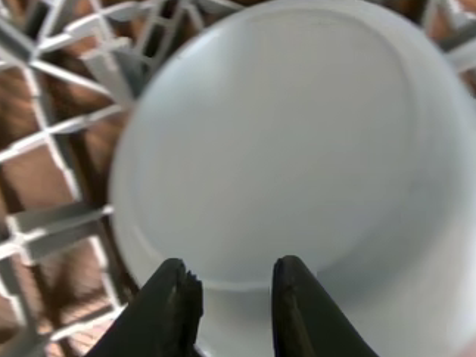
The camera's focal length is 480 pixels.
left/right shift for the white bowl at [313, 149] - Right by 2.2cm.
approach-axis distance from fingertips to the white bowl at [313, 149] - 3.2cm.
